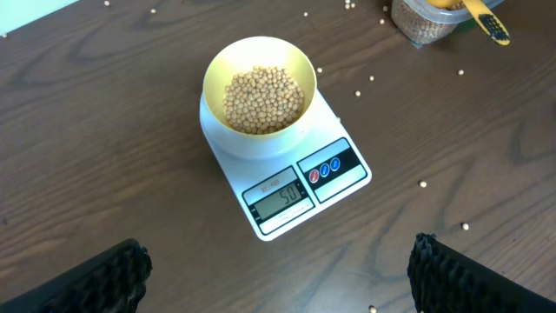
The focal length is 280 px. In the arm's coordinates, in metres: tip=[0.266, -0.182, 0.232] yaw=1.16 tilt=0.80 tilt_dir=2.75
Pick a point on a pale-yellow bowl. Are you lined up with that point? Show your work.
Pale-yellow bowl: pixel (263, 51)
Spot straight below the gripper: (283, 258)
Offset right in the picture ≈ -0.023 m
Offset up in the picture ≈ 0.227 m
Picture right, in the arm's axes = (cos(yaw), sin(yaw)) = (cos(1.16), sin(1.16)) = (0.399, 0.917)
Picture up, in the arm's axes = (-sin(yaw), cos(yaw)) = (-0.917, 0.399)
Move = offset right · picture right + offset up · picture up = -0.023 · (0.399, 0.917) + 0.227 · (-0.917, 0.399) = (-0.217, 0.069) m
Goal = tip + move = (0.266, -0.182) + (-0.217, 0.069) = (0.049, -0.113) m
Length of the move = √((-0.217)² + 0.069²) = 0.228 m
Lined up (within 0.02 m)? 0.228 ≥ 0.02, so no
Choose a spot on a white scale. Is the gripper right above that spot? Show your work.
White scale: pixel (290, 183)
Spot straight below the gripper: (283, 258)
Offset right in the picture ≈ 0.009 m
Offset up in the picture ≈ 0.082 m
Picture right, in the arm's axes = (cos(yaw), sin(yaw)) = (cos(1.16), sin(1.16)) = (0.399, 0.917)
Picture up, in the arm's axes = (-sin(yaw), cos(yaw)) = (-0.917, 0.399)
Move = offset right · picture right + offset up · picture up = 0.009 · (0.399, 0.917) + 0.082 · (-0.917, 0.399) = (-0.072, 0.041) m
Goal = tip + move = (0.266, -0.182) + (-0.072, 0.041) = (0.194, -0.141) m
Length of the move = √((-0.072)² + 0.041²) = 0.083 m
Lined up (within 0.02 m)? 0.083 ≥ 0.02, so no
